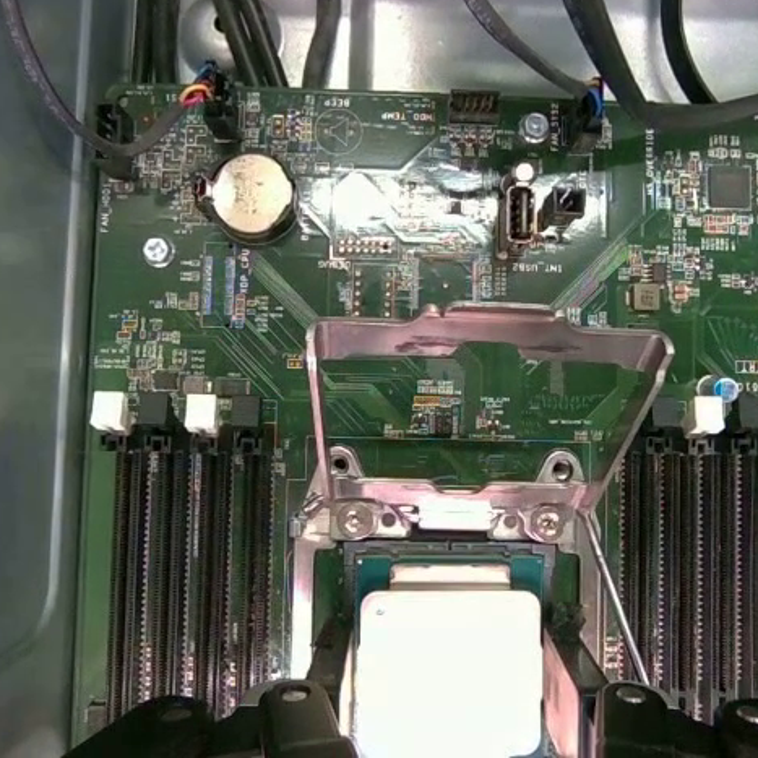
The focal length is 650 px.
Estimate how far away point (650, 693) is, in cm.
10.5
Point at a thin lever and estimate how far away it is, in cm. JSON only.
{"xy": [617, 607], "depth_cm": 15.9}
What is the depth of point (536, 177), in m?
0.167
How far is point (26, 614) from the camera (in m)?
0.139
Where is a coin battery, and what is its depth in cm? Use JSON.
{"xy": [254, 200], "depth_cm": 15.8}
